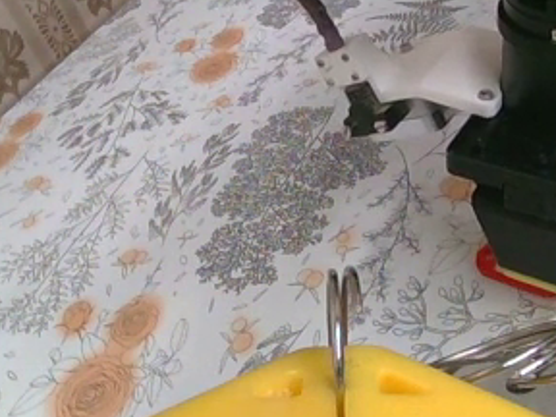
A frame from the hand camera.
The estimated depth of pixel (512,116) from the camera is 26 centimetres.
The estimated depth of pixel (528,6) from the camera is 23 centimetres.
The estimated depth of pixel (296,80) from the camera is 54 centimetres.
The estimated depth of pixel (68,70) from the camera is 66 centimetres.
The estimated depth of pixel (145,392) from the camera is 38 centimetres.
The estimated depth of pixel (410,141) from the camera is 45 centimetres.
